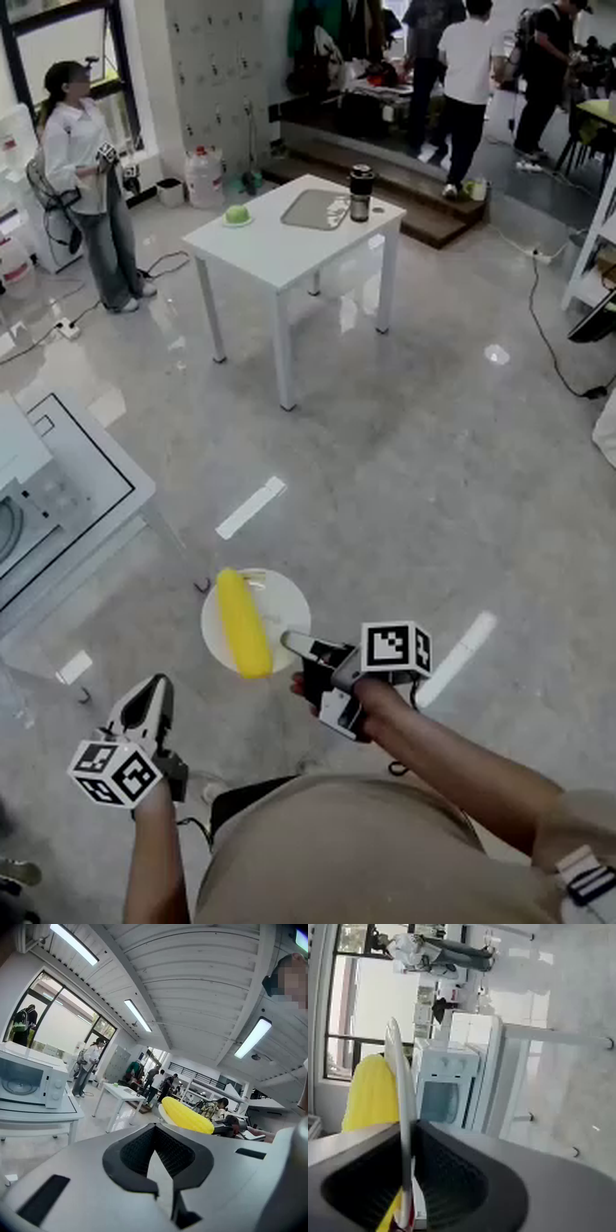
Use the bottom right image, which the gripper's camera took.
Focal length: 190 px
Query: what depth is point column 557, row 1016 at
Use metres.
Result: 1.42 m
Query: Which of point column 395, row 947 and point column 563, row 1018 is at the front, depth-wise?
Result: point column 563, row 1018
Query: Next, the distance between point column 383, row 1012 and point column 557, row 1016. Use metres.
Result: 3.20 m
Query: How far into the scene is point column 383, row 1012, counting from the camera in metres?
Result: 3.48 m
